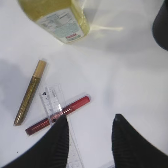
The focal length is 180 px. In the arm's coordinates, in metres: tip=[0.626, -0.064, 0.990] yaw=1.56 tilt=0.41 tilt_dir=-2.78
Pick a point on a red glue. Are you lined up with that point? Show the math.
Red glue: at (78, 103)
Spot straight below the gripper: (104, 90)
Offset right in the picture ~ -0.045 m
Offset up in the picture ~ -0.020 m
Picture right, in the arm's axes = (cos(yaw), sin(yaw)) = (cos(1.56), sin(1.56)) = (0.011, 1.000)
Picture up, in the arm's axes = (-sin(yaw), cos(yaw)) = (-1.000, 0.011)
Move = offset right * picture right + offset up * picture up = -0.045 * (0.011, 1.000) + (-0.020) * (-1.000, 0.011) = (0.020, -0.045) m
New position = tip + move = (0.626, -0.064) + (0.020, -0.045) = (0.646, -0.109) m
Distance to move = sqrt(0.020**2 + (-0.045)**2) = 0.049 m
Lined up (within 0.02 m)? 0.049 >= 0.02, so no
